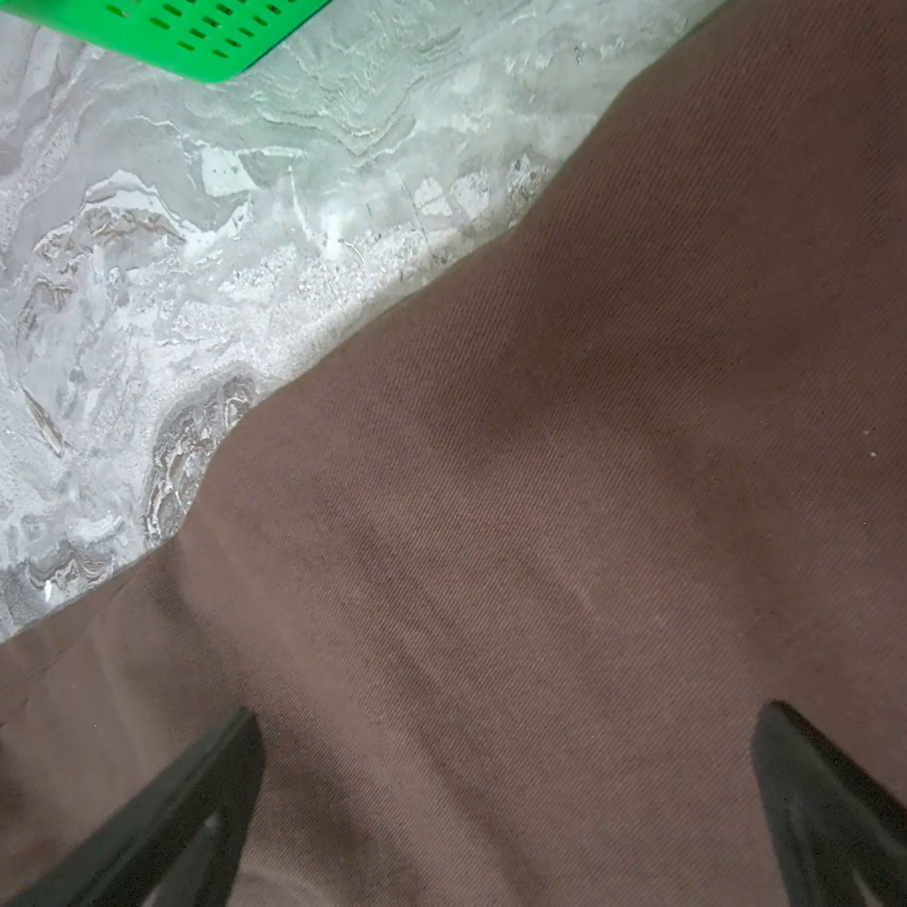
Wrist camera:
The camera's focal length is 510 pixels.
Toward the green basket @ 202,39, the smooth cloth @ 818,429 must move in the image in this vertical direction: up.
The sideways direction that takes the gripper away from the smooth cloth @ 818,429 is left.
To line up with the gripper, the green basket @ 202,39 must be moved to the right in this image.
